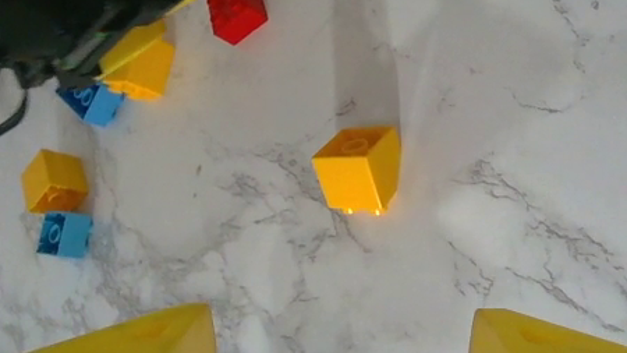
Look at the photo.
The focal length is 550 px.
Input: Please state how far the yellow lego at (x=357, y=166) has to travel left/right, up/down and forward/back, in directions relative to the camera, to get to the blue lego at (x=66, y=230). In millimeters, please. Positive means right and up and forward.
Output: (-202, -56, +137)
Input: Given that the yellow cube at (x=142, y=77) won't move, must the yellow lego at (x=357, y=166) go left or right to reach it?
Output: left
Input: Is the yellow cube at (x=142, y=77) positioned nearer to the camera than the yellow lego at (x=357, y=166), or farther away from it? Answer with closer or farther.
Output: farther
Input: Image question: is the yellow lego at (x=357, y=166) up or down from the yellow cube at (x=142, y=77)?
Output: down
